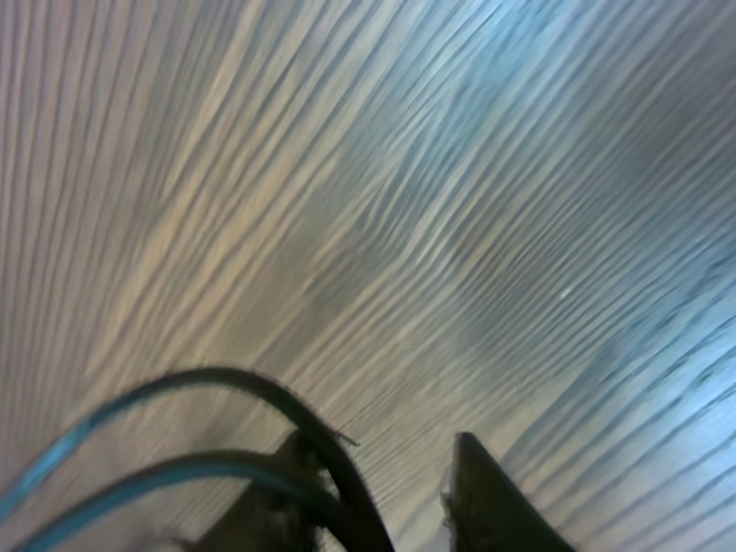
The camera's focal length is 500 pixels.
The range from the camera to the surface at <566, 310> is 16 cm.
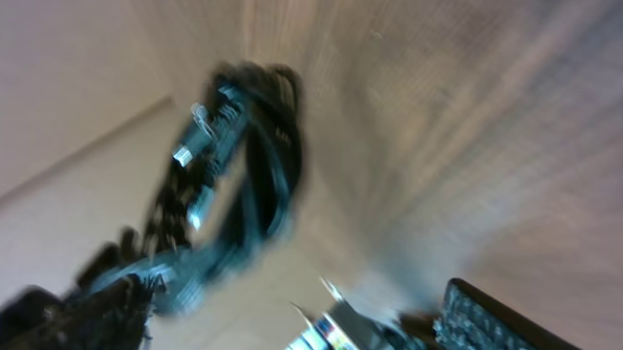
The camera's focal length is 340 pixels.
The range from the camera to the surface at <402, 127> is 21 cm.
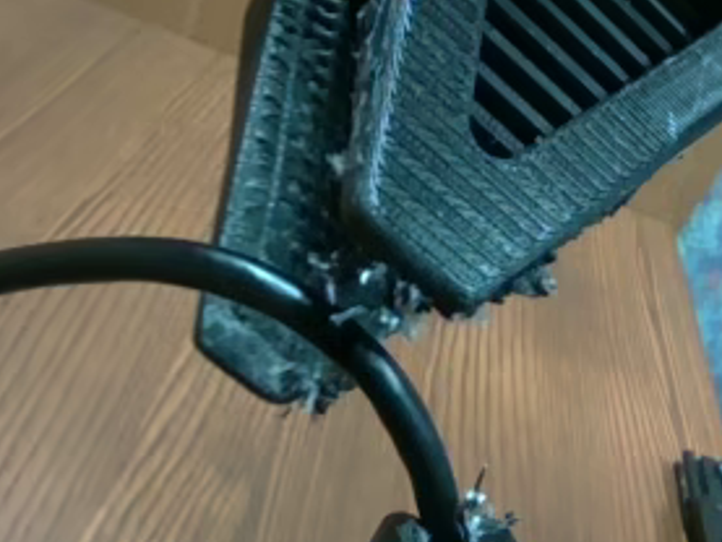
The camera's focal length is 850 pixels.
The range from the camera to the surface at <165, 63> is 88 cm.
